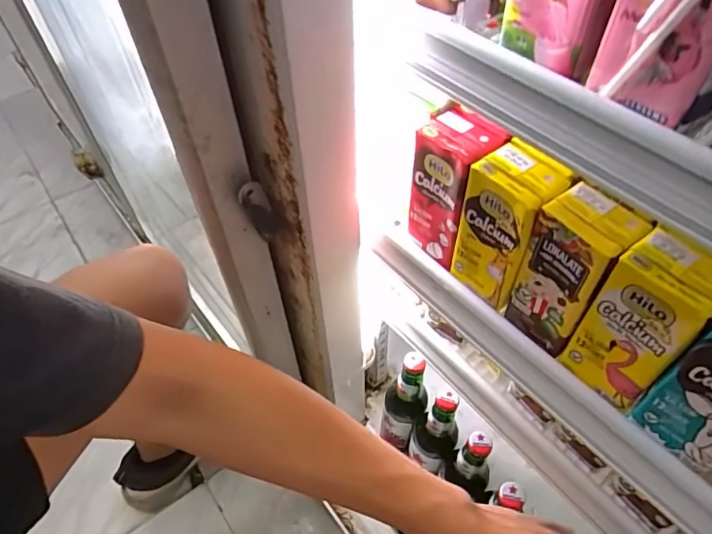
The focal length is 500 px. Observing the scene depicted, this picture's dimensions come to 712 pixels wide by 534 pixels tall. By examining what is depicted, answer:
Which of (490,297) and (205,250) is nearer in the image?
(490,297)

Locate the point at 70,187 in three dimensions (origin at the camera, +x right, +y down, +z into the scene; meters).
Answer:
(-0.918, -0.256, 1.617)

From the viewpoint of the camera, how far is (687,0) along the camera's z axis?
0.191m

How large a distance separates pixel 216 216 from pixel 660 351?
311mm

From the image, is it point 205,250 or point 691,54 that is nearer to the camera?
point 691,54

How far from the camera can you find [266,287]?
487 millimetres

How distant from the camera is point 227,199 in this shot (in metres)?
0.381

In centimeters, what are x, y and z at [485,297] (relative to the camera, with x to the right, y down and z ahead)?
(9.8, 2.3, 37.8)

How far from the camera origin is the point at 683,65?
203mm

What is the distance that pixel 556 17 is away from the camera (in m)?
0.241

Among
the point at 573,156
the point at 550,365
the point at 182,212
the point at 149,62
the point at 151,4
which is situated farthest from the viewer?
the point at 182,212

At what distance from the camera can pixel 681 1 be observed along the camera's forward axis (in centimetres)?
19.3

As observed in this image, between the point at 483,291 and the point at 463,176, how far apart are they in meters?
0.094

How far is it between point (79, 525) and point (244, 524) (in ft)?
0.867

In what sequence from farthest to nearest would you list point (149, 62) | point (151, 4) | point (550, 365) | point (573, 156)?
1. point (550, 365)
2. point (149, 62)
3. point (151, 4)
4. point (573, 156)

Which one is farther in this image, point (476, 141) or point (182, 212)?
point (182, 212)

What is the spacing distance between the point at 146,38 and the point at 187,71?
0.027 m

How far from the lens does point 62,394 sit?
23.1 cm

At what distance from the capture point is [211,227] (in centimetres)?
40.5

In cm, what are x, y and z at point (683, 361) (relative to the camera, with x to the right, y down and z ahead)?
(17.4, 5.0, 26.7)

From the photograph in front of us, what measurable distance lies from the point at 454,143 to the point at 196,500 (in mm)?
803

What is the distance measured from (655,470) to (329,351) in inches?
12.43

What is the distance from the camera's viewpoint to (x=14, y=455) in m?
0.381
